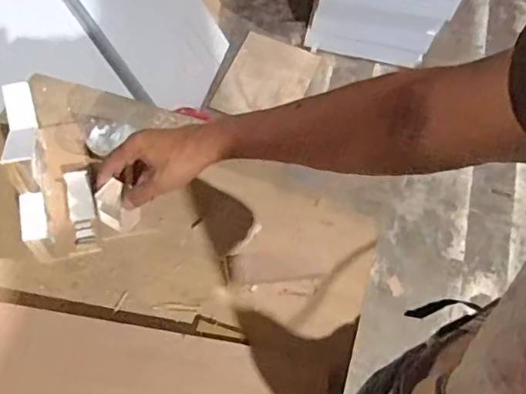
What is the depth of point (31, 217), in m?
0.60
